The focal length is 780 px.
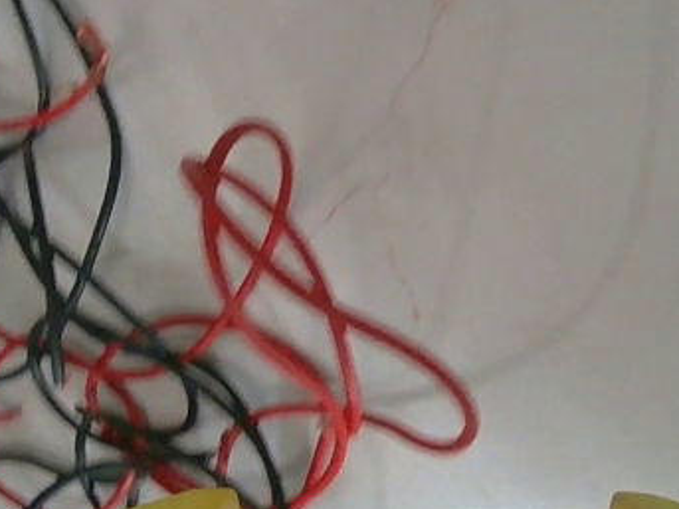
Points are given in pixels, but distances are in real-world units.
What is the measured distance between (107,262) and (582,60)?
15.9 cm

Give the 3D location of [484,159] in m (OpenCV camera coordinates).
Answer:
(0.034, -0.022, 0.179)

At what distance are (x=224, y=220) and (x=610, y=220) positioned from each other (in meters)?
0.108

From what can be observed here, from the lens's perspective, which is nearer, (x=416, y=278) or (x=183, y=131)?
(x=416, y=278)

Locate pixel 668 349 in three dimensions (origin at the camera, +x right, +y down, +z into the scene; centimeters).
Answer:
(7.2, 2.1, 16.3)

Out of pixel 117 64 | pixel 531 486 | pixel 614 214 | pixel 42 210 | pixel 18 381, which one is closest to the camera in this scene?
pixel 614 214

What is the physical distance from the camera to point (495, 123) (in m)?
0.176

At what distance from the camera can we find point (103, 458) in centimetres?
26.6

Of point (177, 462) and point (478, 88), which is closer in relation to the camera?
point (478, 88)

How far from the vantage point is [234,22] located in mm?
211

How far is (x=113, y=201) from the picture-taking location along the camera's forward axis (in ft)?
0.799

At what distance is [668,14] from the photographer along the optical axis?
153 millimetres

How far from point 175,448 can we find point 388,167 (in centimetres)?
11.7

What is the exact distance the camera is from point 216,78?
21.7 cm

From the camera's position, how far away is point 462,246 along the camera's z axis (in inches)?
7.32

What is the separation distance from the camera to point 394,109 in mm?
190

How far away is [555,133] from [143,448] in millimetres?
164

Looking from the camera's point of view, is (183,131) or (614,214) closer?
(614,214)

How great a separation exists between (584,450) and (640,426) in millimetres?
15

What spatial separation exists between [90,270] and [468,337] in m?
0.124

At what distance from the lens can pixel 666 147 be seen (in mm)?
157

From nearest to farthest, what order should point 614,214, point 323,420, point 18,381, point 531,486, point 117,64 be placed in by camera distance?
point 614,214, point 531,486, point 323,420, point 117,64, point 18,381

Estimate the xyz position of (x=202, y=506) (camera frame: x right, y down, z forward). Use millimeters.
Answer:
(-15, 28, 87)
